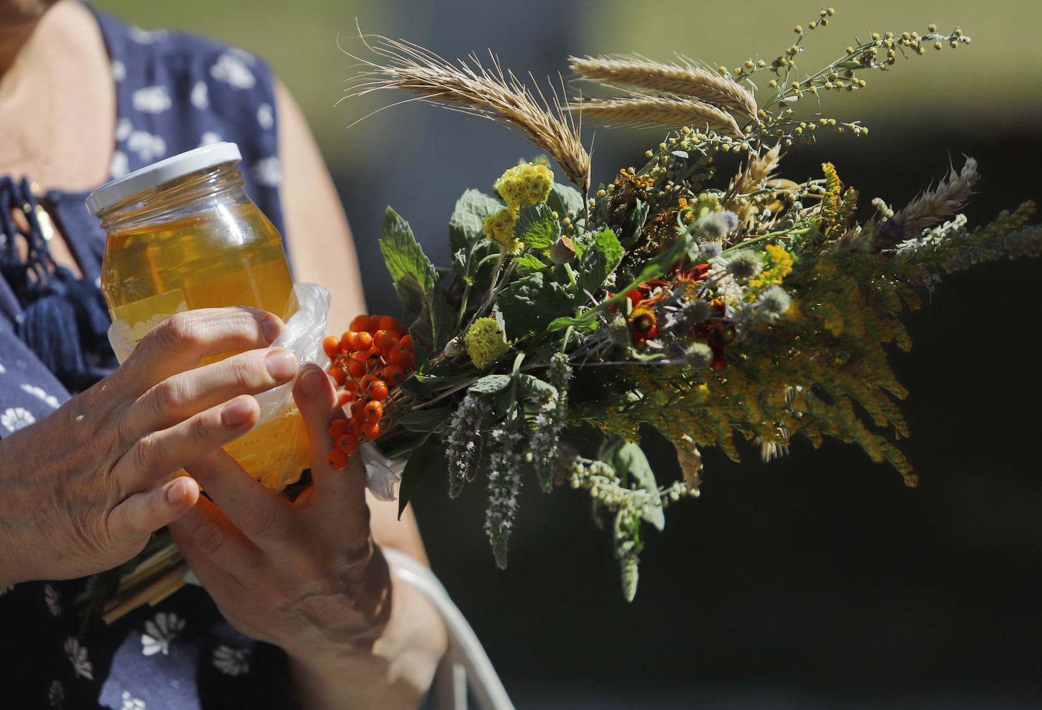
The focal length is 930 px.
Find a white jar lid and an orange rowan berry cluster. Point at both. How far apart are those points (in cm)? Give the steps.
White jar lid: pixel (162, 174), depth ~ 38.9 cm
Orange rowan berry cluster: pixel (366, 378), depth ~ 41.4 cm
Difference across the image ~ 11.8 cm
Depth difference = 41.4 - 38.9 = 2.5 cm
Distance = sqrt(difference across the image**2 + depth difference**2) = sqrt(11.8**2 + 2.5**2) = 12.1 cm
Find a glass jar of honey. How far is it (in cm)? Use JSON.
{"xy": [199, 268], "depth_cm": 39.4}
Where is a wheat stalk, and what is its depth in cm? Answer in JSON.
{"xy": [479, 99], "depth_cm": 39.9}
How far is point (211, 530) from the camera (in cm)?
43.3
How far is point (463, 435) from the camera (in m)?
0.39
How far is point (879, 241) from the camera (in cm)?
35.8
